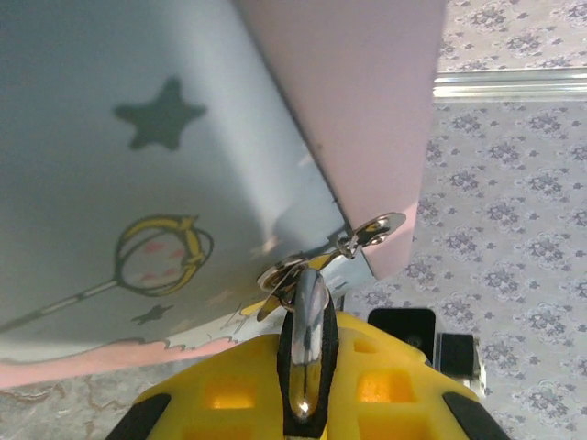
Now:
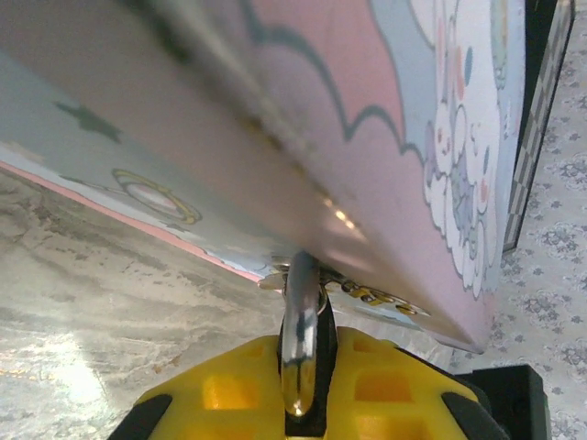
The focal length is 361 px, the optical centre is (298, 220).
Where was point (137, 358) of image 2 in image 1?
out of view
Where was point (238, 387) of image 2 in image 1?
moved
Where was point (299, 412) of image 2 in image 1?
moved
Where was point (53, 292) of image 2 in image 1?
out of view
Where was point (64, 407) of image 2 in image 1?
out of view
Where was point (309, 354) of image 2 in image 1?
moved
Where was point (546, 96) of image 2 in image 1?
hidden
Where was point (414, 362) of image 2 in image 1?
on the gripper
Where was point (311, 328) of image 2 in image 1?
moved
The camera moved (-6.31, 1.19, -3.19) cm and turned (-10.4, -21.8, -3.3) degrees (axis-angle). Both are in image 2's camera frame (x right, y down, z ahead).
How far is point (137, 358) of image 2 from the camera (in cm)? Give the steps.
Same point in image 1: out of view, so can't triangulate
Estimated depth ≈ 12.4 cm
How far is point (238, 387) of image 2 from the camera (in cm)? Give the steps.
Same point in image 1: it moved, so can't triangulate
Estimated depth ≈ 7.0 cm
